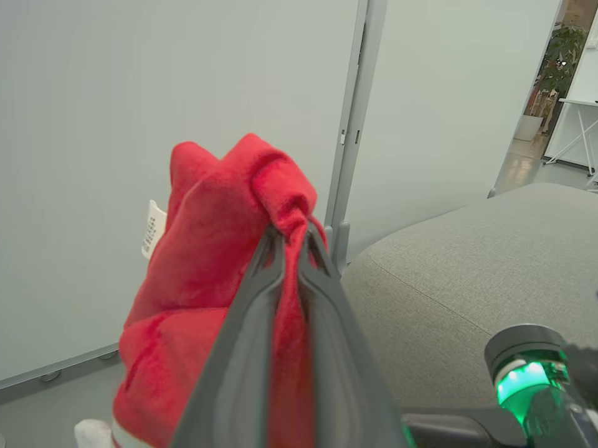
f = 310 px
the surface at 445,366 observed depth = 424 millimetres
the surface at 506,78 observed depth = 1067 millimetres
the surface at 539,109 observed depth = 3922 millimetres
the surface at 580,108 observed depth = 3359 millimetres
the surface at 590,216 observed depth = 743 millimetres
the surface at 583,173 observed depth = 3380 millimetres
